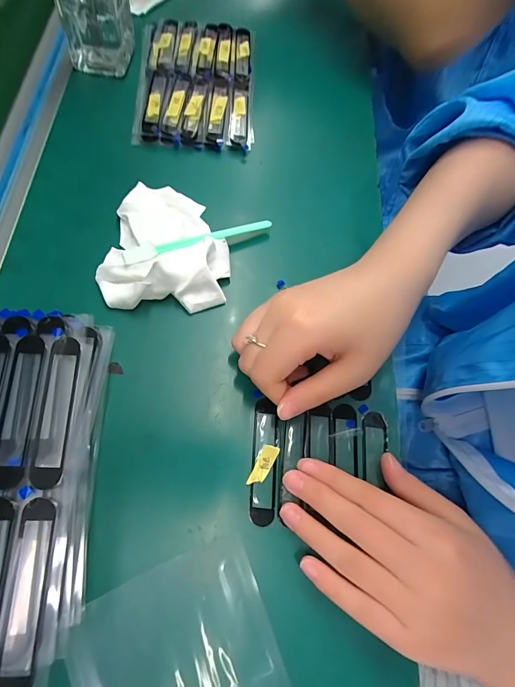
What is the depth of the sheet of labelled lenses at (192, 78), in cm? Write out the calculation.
Endpoints: (194, 21), (195, 147)
True span ≈ 12.1 cm
Span in pixels = √((195 - 194)² + (147 - 21)²) = 126 px
Focal length ≈ 340 px
Depth = focal length × true span / span in pixels = 340 × 12.1 / 126 = 32.7 cm
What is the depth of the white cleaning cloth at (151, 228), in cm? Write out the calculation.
Endpoints: (96, 270), (230, 270)
True span ≈ 10.2 cm
Span in pixels = 230 - 96 = 134 px
Depth = focal length × true span / span in pixels = 340 × 10.2 / 134 = 25.9 cm
